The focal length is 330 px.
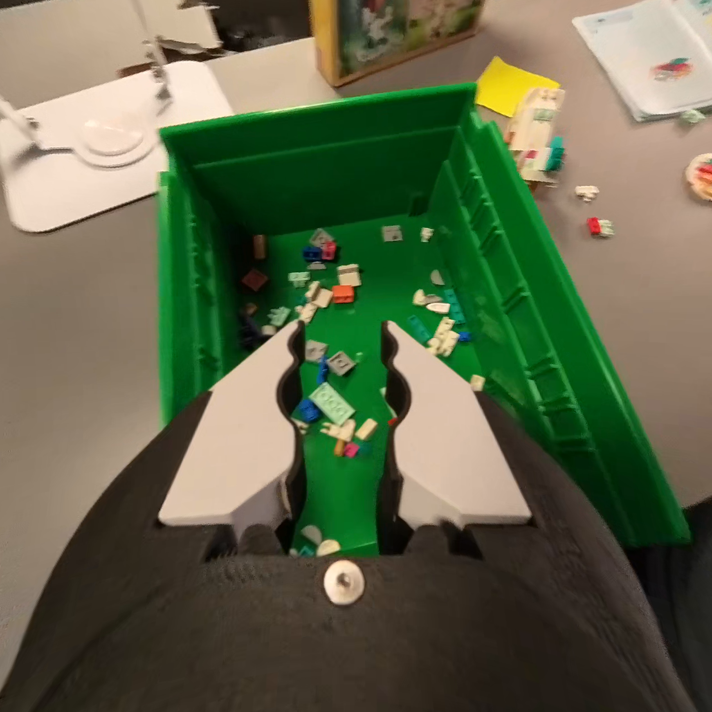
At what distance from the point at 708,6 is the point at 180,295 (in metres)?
0.66

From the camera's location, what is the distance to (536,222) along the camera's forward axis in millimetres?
189

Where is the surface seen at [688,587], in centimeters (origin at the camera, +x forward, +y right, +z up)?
(25.5, 25.2, -17.6)

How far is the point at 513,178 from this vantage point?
200 millimetres

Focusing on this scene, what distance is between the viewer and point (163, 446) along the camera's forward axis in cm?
7.5

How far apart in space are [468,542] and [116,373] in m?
0.29

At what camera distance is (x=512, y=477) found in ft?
0.23

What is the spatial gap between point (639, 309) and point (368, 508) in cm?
28.1

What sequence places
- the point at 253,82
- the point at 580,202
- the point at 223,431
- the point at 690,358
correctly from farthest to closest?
the point at 253,82 → the point at 580,202 → the point at 690,358 → the point at 223,431

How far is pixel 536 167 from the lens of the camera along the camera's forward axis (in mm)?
285

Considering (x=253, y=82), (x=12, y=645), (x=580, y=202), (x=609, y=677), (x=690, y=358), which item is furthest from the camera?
(x=253, y=82)

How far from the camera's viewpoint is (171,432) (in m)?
0.08

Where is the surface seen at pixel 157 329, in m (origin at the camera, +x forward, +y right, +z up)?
(0.270, -0.166, 0.022)

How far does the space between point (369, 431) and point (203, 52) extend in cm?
46.7

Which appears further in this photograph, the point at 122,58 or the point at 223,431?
the point at 122,58

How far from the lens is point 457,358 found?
0.27 metres

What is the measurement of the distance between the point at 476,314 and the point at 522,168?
14.4 centimetres

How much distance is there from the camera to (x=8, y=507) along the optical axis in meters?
0.22

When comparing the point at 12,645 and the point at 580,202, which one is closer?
the point at 12,645

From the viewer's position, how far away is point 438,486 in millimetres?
69

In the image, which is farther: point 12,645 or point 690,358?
point 690,358

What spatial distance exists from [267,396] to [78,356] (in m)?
0.26

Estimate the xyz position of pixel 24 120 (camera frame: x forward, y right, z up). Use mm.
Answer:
(299, -307, 217)
